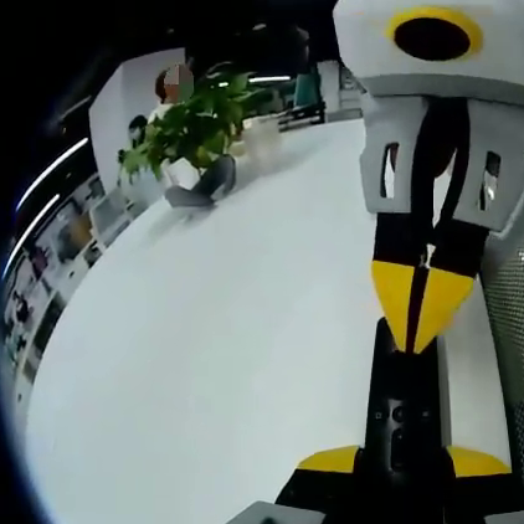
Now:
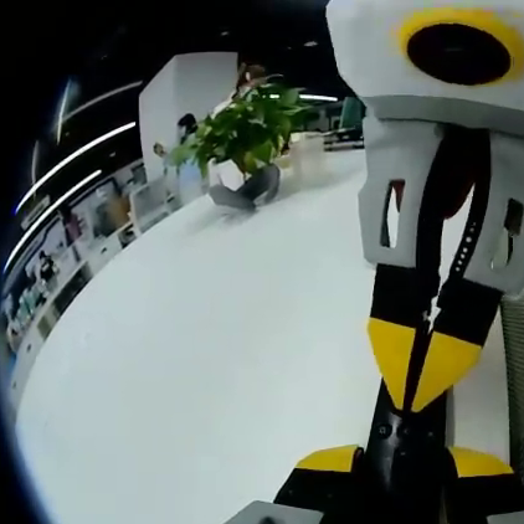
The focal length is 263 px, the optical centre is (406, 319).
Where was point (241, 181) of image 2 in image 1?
[197, 178]
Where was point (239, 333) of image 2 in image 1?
[215, 341]
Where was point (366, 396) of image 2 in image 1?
[361, 391]
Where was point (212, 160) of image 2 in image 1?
[166, 161]
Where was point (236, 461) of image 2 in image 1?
[241, 483]
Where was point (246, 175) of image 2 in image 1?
[201, 171]
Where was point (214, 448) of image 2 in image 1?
[216, 473]
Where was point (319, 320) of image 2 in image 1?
[297, 314]
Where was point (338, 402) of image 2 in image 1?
[332, 402]
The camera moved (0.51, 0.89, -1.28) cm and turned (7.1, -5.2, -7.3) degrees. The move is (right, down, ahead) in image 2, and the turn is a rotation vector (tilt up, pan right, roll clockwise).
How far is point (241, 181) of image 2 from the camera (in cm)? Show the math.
In image 1: (197, 178)
Lens distortion: too large to triangulate
Depth ≈ 47.5 cm
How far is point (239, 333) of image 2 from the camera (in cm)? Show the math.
In image 1: (215, 341)
Lens distortion: too large to triangulate
Depth ≈ 19.4 cm
